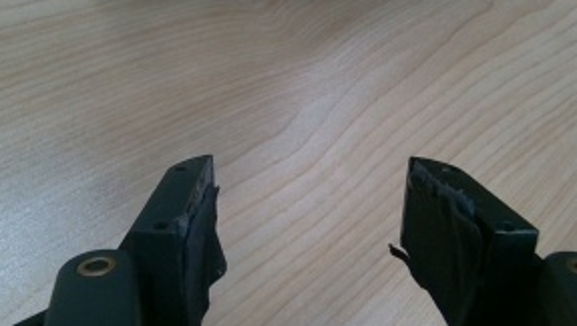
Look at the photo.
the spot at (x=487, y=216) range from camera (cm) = 7.5
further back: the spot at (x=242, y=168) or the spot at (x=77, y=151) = spot at (x=242, y=168)
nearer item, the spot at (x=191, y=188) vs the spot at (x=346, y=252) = spot at (x=191, y=188)
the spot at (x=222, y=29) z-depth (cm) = 18.1
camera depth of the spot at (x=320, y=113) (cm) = 18.6
